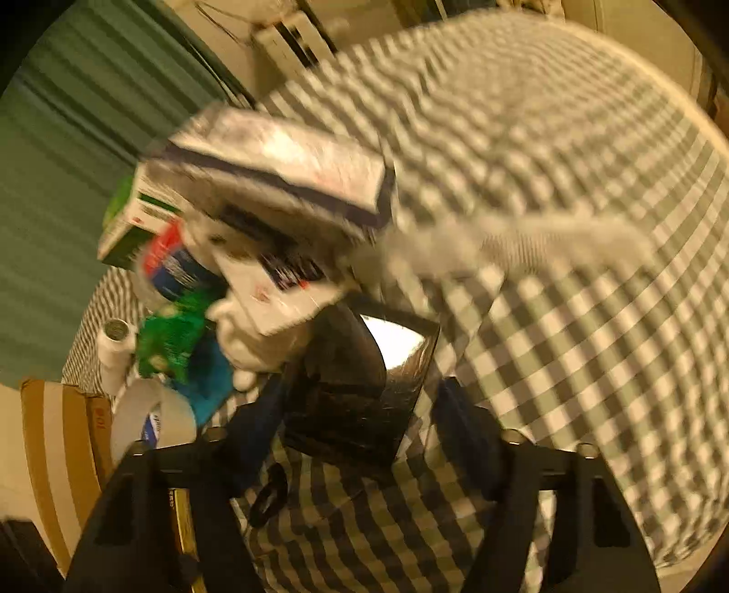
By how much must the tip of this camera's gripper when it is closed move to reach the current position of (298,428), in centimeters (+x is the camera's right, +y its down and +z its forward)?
(-2.9, 1.5, -2.0)

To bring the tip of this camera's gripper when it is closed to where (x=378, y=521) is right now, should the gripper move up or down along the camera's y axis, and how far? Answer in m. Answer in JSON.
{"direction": "down", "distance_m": 0.064}

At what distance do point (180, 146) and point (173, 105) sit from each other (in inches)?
74.39

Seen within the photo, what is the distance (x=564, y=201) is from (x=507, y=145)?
0.05 meters

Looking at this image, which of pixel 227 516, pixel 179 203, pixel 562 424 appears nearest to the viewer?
pixel 227 516

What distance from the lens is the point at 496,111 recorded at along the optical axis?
13.4 cm

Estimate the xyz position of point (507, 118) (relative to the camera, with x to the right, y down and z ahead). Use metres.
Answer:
(0.088, -0.116, 0.129)

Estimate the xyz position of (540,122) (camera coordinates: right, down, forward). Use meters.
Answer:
(0.105, -0.110, 0.117)

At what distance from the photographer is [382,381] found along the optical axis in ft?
0.35

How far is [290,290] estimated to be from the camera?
12.1 cm

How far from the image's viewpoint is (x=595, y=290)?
0.09m

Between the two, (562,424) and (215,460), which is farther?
(562,424)

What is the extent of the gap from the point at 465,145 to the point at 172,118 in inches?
76.92

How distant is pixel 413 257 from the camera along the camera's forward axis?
0.13 m

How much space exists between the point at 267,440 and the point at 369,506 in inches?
2.54

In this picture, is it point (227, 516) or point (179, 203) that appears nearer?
point (227, 516)

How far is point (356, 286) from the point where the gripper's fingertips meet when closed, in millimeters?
47

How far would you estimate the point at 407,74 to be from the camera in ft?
0.51

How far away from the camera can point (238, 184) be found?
0.09 meters

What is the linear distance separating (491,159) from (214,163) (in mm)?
135

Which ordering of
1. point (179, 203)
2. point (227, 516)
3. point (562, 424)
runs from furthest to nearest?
1. point (179, 203)
2. point (562, 424)
3. point (227, 516)

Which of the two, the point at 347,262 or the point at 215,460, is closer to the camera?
the point at 215,460

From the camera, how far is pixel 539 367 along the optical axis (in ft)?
0.32

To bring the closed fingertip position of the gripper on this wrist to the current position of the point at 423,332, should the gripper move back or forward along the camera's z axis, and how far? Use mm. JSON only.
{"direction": "back", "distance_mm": 19}

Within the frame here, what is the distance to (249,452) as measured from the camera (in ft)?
0.23

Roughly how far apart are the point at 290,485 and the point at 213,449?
8.0cm

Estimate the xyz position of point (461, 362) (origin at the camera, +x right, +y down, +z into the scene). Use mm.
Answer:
(40, 23, 110)
